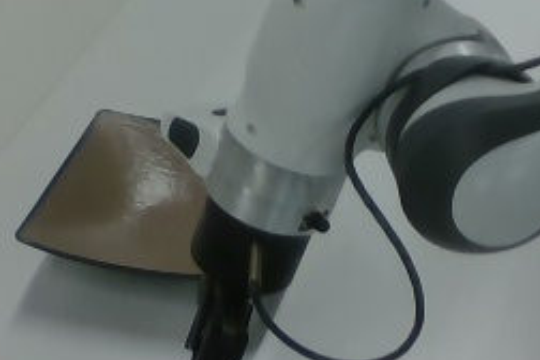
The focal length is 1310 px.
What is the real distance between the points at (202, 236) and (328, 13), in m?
0.185
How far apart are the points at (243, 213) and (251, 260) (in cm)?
3.8
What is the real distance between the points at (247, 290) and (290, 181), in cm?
9.1
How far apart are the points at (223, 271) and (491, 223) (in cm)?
19.3
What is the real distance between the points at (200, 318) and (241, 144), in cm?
13.8
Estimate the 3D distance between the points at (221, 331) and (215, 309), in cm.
2.6
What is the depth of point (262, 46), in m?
0.785
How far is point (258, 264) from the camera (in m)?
0.843
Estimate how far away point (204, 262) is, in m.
0.858
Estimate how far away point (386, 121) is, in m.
0.795
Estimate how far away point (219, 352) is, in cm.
84.1
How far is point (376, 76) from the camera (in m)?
0.775
